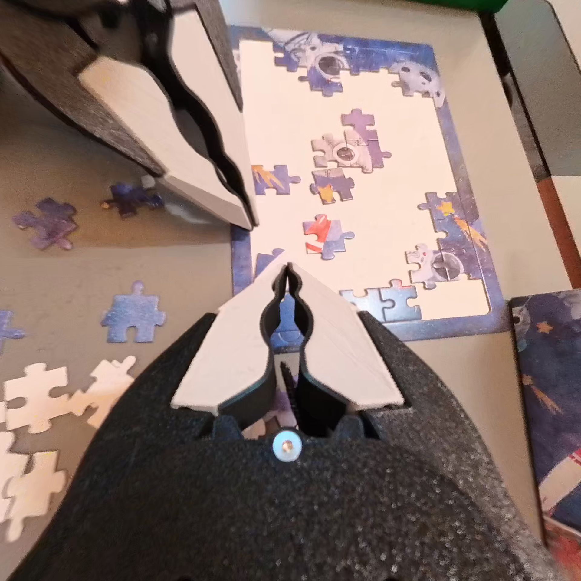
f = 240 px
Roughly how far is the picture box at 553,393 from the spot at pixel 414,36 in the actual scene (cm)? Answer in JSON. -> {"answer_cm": 35.8}
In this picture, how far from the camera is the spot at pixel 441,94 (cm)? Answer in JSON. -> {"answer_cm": 24.5}
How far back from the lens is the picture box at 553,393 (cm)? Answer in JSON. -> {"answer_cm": 16.7}
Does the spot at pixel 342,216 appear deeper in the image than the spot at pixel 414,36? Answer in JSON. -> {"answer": false}
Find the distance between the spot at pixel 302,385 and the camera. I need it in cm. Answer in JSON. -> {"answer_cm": 7.4}
